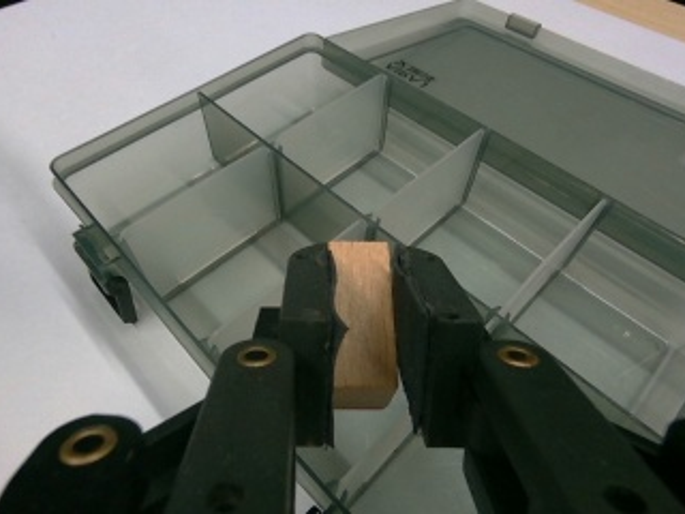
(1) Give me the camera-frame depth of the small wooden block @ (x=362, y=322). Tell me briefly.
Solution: Somewhere near 93 millimetres.
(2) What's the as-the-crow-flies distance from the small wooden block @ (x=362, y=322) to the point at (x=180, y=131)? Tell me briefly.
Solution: About 139 millimetres.
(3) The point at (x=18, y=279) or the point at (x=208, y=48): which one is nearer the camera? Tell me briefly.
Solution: Looks like the point at (x=18, y=279).
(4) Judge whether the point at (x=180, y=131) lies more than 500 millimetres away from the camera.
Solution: No.
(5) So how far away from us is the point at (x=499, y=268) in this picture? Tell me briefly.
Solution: 189 millimetres from the camera.
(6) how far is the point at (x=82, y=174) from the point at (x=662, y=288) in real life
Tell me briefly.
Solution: Just about 224 millimetres.
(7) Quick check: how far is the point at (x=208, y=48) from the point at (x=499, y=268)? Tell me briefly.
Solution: Straight line: 216 millimetres.
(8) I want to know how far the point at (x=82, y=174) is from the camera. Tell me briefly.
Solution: Roughly 167 millimetres from the viewpoint.
